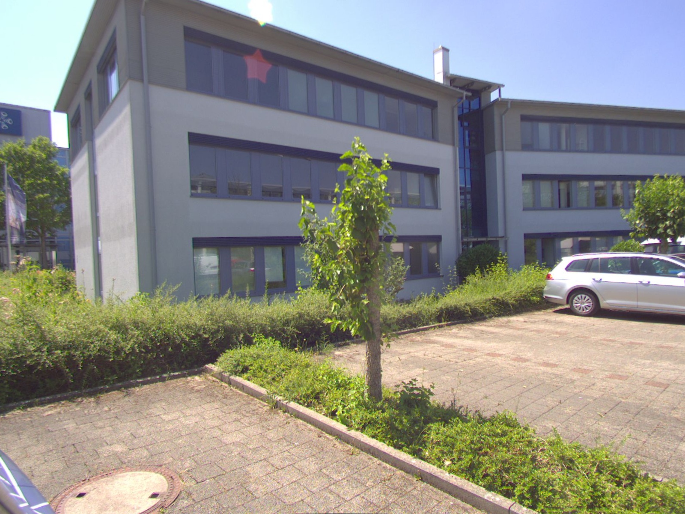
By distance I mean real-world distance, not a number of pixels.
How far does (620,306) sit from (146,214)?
1245 centimetres

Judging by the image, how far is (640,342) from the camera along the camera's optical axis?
689 cm

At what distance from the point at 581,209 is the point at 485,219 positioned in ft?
19.0

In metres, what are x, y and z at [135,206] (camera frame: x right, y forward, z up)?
(-5.94, 12.25, 1.40)

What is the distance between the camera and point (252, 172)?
14.8 m

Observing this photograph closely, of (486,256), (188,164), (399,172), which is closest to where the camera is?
(188,164)

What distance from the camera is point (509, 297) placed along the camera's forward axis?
34.5 feet

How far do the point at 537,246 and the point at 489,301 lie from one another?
1591 centimetres

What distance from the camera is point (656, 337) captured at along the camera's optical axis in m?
7.23

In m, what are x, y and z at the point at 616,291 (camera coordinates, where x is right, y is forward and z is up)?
(6.09, 9.46, -0.75)

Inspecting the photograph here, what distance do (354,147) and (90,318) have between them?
4.04 m

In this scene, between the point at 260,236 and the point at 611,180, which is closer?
the point at 260,236

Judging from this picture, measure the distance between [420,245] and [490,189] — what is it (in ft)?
21.8

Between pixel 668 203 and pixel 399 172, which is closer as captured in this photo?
pixel 668 203

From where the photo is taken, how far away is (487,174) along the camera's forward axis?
23.8m

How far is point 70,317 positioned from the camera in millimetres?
5106

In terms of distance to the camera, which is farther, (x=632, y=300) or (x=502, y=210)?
(x=502, y=210)

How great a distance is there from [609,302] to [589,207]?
1777 cm

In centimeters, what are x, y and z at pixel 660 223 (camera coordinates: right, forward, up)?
(815, 1091, 83)

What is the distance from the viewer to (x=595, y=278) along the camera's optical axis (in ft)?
32.2

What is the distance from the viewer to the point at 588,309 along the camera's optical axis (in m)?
9.97

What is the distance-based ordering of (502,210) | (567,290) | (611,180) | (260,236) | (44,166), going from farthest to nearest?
1. (44,166)
2. (611,180)
3. (502,210)
4. (260,236)
5. (567,290)

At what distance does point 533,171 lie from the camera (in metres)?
23.7
